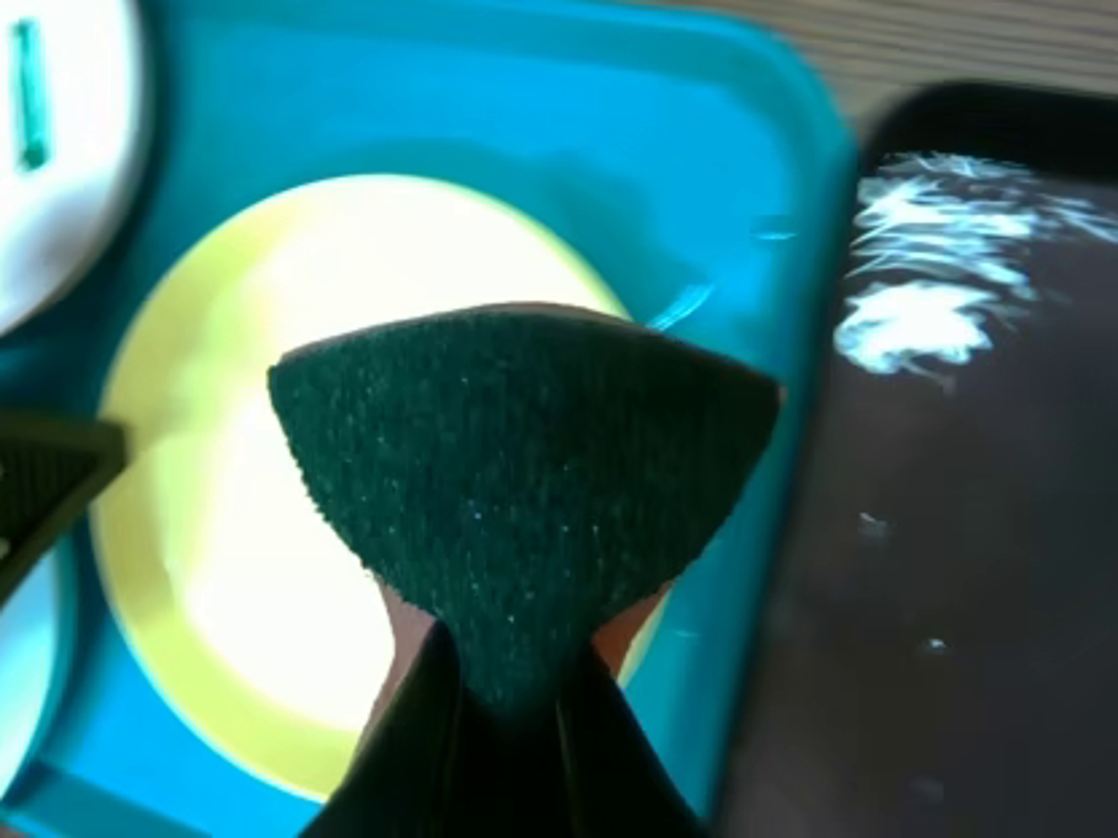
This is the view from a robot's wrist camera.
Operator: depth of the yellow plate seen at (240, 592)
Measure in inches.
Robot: 11.3
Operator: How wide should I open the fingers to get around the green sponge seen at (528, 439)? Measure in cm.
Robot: 3.4
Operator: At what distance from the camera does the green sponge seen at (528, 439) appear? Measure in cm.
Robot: 8.1
